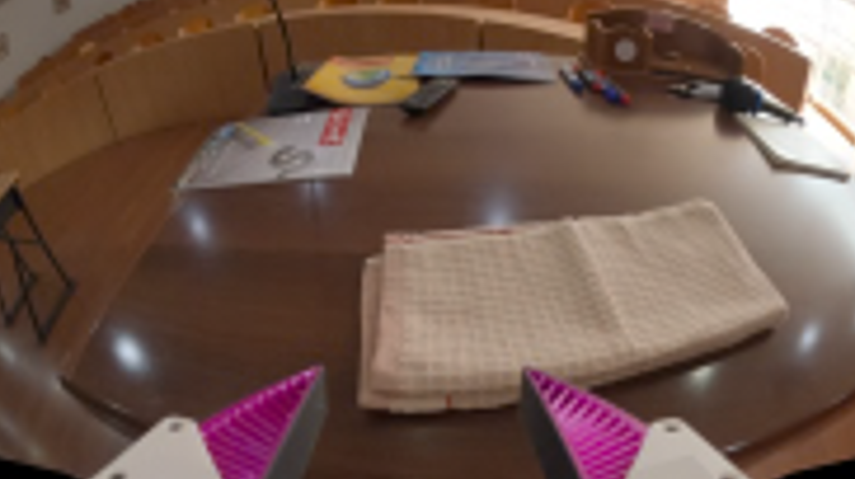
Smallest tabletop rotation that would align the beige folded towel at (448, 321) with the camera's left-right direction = 5 degrees
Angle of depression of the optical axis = 41 degrees
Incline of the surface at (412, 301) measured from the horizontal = 7 degrees
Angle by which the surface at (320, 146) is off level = 2 degrees
